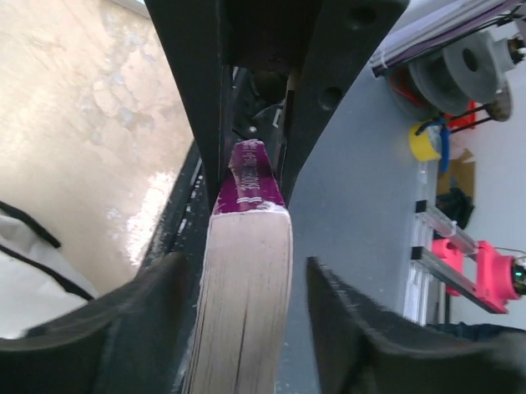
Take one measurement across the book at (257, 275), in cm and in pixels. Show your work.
Real span ~ 2.5 cm
Edges: (204, 267), (290, 281)
Span in pixels = sqrt((290 - 204)**2 + (281 - 267)**2) = 87 px
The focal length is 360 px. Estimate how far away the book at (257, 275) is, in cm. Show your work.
Distance from the camera = focal length * real span / span in pixels = 360 * 2.5 / 87 = 10.3 cm
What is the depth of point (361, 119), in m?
0.735
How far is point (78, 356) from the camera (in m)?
0.061
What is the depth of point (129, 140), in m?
0.426
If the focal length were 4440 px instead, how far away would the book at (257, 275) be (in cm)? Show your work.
Distance from the camera = focal length * real span / span in pixels = 4440 * 2.5 / 87 = 127.6 cm
